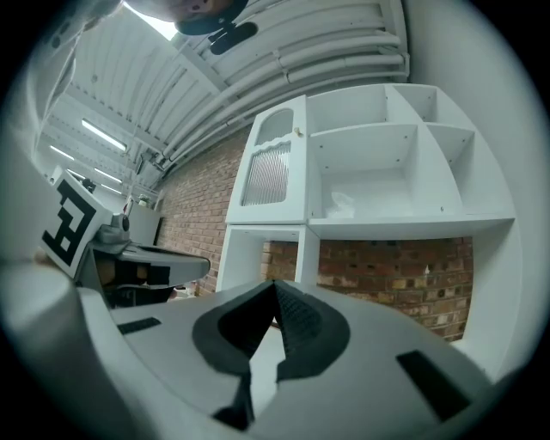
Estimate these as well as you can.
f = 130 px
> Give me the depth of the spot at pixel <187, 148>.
162.4 cm.
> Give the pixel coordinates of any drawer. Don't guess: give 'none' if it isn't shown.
none
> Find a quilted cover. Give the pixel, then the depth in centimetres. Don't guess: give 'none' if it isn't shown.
none
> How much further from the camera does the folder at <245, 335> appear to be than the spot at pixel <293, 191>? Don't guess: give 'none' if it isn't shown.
none
